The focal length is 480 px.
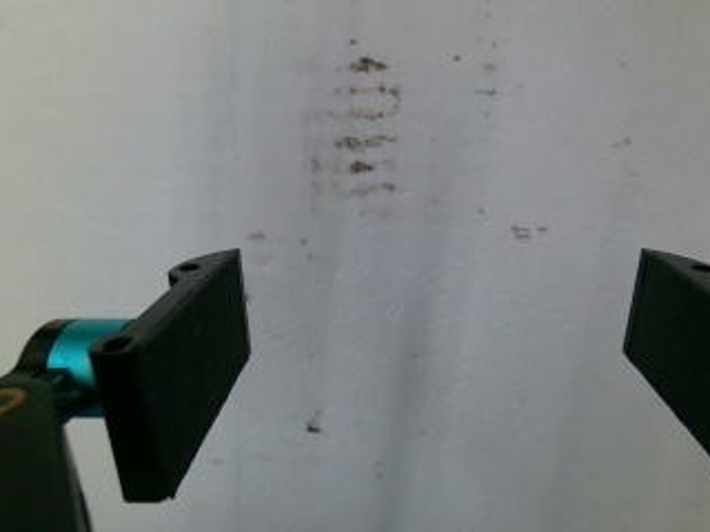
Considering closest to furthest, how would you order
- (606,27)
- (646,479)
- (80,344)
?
(80,344) < (606,27) < (646,479)

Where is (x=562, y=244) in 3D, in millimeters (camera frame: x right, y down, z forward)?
(95, -10, 213)

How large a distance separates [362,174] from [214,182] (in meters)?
0.07

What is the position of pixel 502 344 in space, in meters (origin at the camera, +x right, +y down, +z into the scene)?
(0.071, 0.038, 0.225)

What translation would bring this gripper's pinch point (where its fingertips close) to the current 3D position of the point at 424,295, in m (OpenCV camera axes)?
(0.014, 0.008, 0.116)

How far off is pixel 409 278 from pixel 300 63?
0.363ft

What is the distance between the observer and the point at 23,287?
26.2 centimetres

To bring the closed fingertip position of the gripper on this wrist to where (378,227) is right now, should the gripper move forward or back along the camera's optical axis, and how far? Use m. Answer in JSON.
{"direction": "forward", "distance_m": 0.114}

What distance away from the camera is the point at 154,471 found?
0.07 m

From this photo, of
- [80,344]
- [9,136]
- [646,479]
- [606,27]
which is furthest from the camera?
[9,136]

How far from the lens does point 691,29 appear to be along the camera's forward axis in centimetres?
19.1

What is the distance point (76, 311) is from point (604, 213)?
265 millimetres

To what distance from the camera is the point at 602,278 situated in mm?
213

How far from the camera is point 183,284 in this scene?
8.9 cm

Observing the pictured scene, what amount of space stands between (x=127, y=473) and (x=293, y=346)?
169 mm

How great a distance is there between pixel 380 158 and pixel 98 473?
0.752ft

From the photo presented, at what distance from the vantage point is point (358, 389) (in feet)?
0.79

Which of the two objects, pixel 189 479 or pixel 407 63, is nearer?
pixel 407 63

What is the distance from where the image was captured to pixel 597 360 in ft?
0.72

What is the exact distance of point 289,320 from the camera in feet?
0.79

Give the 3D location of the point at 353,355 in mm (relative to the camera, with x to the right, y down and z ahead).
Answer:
(0, 44, 238)

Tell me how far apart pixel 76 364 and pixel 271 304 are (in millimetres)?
162

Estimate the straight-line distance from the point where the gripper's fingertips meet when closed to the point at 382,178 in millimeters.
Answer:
120

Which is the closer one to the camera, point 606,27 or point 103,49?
point 606,27

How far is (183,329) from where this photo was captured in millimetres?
81

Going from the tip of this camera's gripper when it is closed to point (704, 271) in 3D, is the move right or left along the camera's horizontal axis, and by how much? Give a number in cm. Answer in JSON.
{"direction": "right", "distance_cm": 4.8}

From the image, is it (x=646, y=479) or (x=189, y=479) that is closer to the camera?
(x=646, y=479)
